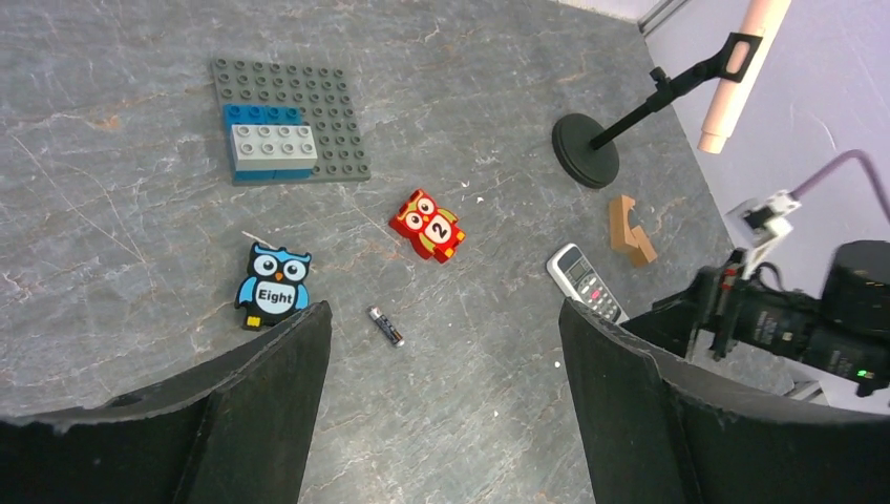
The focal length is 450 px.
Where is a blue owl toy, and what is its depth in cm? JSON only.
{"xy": [273, 294], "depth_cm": 36.0}
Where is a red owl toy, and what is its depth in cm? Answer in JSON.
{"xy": [424, 223], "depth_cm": 45.3}
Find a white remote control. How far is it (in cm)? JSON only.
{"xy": [570, 268], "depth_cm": 53.7}
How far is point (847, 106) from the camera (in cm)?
66.1
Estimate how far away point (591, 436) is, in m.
0.12
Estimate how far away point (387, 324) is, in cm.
40.8
